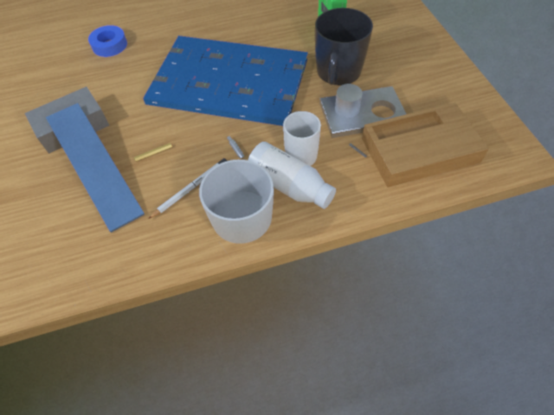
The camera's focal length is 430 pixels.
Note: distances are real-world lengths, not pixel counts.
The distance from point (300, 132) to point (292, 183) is 0.101 m.
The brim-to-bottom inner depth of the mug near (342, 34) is 0.077 m.
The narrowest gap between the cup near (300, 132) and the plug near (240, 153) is 0.058 m.
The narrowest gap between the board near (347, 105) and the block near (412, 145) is 0.004 m.
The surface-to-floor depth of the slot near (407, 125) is 0.011 m.
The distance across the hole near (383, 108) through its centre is 0.036 m.
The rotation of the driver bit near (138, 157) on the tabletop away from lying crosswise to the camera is 27 deg.
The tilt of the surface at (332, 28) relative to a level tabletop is 86 deg.
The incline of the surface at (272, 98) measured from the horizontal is 0 deg.
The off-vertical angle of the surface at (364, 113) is 89 deg.
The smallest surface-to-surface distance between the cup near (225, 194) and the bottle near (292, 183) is 0.010 m.
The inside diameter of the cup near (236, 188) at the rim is 0.082 m.
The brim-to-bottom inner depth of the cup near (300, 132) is 0.060 m.
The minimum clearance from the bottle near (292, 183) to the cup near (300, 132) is 0.005 m.
